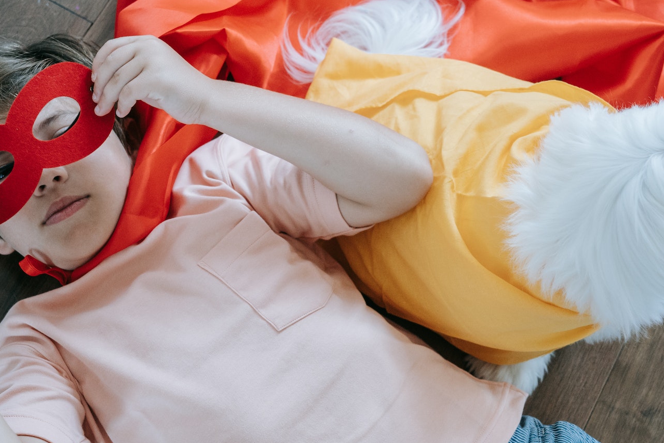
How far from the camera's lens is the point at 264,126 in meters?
0.70

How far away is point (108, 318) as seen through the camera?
0.76 meters

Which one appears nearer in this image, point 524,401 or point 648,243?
point 648,243

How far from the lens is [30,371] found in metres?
0.73

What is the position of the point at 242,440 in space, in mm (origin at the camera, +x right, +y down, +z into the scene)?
(-99, 242, 712)

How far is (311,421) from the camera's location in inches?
28.5

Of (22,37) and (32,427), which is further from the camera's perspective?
(22,37)

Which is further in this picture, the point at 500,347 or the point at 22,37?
the point at 22,37

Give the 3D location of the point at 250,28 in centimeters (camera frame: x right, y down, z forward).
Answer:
(-11, -26, 87)

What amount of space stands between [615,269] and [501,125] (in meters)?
0.19

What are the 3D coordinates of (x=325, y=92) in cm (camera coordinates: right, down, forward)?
(-1, -16, 80)

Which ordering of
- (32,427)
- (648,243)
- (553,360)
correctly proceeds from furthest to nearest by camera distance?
(553,360) → (32,427) → (648,243)

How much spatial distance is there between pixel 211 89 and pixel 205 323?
26 cm

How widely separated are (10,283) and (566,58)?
81 cm

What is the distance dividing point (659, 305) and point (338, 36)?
53 centimetres

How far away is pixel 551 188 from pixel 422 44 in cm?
33

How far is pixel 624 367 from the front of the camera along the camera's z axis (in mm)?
888

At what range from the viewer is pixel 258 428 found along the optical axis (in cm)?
71

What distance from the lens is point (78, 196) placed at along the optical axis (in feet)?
2.37

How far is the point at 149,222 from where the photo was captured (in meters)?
0.77

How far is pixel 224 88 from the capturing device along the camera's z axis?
0.71 meters

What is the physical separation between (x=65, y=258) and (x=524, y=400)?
57 cm

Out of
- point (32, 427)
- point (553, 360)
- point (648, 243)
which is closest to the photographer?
point (648, 243)
